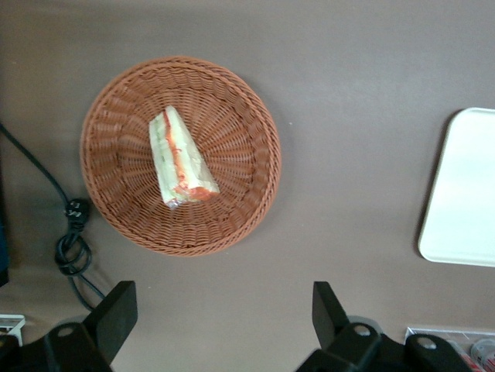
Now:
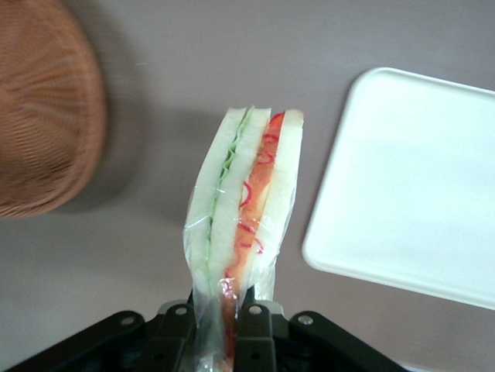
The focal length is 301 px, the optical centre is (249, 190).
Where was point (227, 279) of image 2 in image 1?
out of view
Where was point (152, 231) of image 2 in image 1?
[295, 250]
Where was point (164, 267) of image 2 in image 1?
[303, 279]
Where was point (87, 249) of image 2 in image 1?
[237, 273]
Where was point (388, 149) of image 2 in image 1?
[477, 164]
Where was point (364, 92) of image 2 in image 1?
[458, 126]
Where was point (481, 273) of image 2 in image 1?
out of view
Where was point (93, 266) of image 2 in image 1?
[242, 288]
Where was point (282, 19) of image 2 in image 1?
[398, 82]
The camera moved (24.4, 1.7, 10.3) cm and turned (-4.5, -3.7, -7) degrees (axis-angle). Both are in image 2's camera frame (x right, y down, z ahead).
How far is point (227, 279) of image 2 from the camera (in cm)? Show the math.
In image 1: out of view, so can't triangulate
Estimated depth ≈ 12.5 cm
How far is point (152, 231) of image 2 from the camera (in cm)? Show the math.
In image 1: (295, 250)
Lens distortion: small
Corrected for the turn = (295, 250) rotated by (4.5, 3.7, 7) degrees = (308, 233)
Shift in x = 308 − 152 = 156 px
Pixels from centre = 308 − 249 = 59 px
Depth = (focal length × move right − pixels from centre × move ahead) / shift = (301 × 24.4 − 59 × 10.3) / 156 = (7344.4 − 607.7) / 156 = 6736.7 / 156 = 43.2 cm
